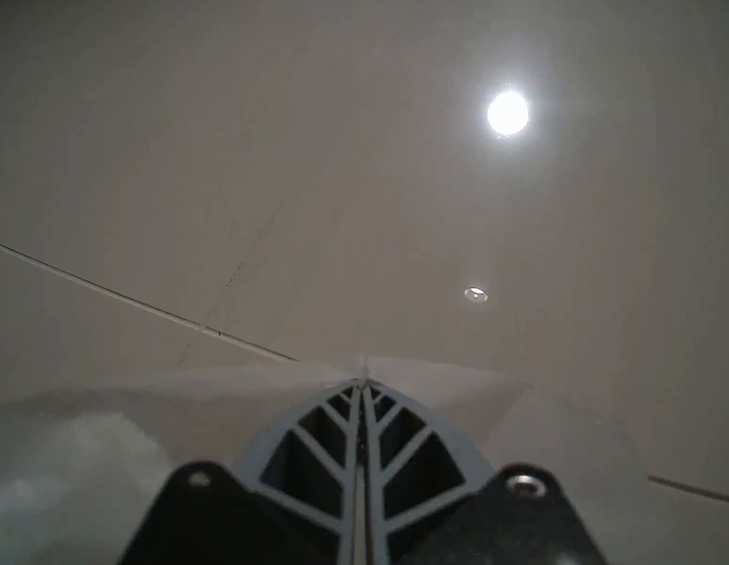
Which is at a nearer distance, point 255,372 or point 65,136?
point 255,372

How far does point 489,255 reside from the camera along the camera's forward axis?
279 millimetres

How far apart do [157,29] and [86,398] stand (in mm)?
458

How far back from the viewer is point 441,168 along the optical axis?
32.5cm

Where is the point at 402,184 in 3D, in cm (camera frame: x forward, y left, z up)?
(32.0, -2.7, 6.9)

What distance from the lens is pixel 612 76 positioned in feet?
1.215

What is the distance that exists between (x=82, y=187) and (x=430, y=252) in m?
0.287

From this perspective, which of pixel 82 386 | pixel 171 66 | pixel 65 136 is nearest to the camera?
pixel 82 386

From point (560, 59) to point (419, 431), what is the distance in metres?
0.410

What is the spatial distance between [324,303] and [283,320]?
2.6cm

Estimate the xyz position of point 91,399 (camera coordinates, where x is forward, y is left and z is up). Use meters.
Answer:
(0.250, 0.156, -0.068)

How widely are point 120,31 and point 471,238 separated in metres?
0.520

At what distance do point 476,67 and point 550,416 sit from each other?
1.024 feet

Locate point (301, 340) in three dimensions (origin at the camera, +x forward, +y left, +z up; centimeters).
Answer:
(25.9, 3.6, -3.3)

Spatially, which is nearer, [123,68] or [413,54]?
[413,54]

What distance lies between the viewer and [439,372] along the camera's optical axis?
0.241 m

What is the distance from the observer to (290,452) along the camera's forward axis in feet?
0.301

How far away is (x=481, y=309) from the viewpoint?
25.9cm

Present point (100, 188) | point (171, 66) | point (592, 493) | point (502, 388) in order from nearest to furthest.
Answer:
point (592, 493) < point (502, 388) < point (100, 188) < point (171, 66)

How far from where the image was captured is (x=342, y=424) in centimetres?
9.9

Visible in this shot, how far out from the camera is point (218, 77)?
425 millimetres

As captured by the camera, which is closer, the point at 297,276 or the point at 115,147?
the point at 297,276

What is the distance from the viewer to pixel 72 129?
40.5 cm
